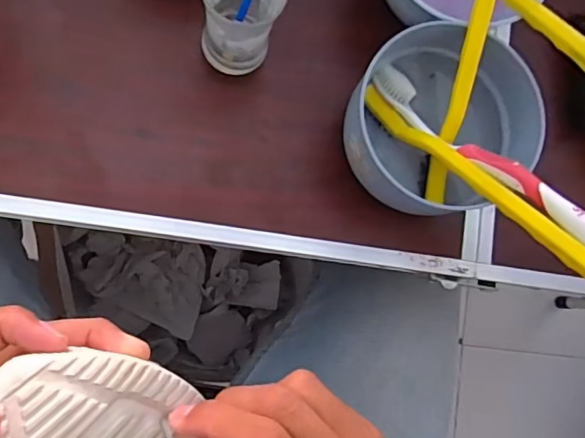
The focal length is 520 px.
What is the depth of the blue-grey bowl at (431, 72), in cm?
32.5
